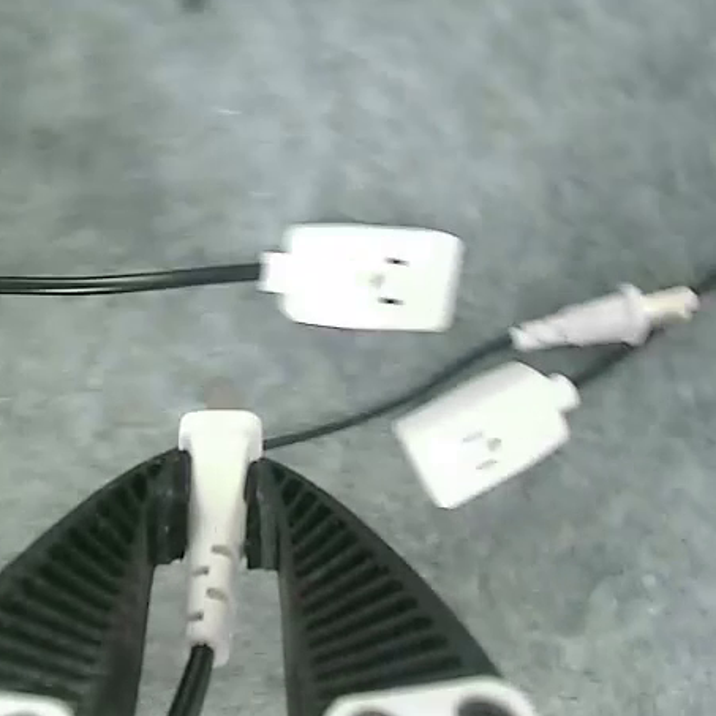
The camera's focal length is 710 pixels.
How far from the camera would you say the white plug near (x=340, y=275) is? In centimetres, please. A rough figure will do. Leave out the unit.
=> 21
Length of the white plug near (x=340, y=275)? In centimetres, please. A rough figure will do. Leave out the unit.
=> 6
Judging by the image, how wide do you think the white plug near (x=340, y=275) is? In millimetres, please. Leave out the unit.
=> 31
